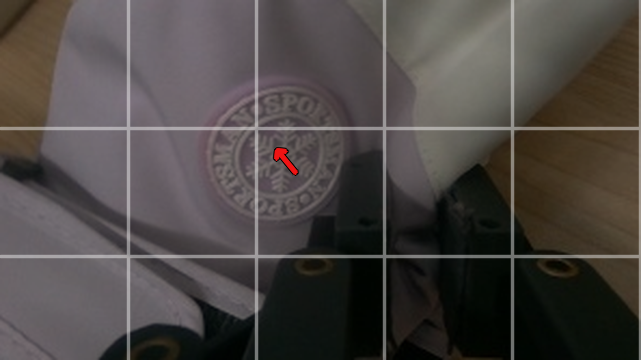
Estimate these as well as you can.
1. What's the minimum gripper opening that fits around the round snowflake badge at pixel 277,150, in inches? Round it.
1 inch
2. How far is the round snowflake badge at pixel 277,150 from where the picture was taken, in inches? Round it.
3 inches
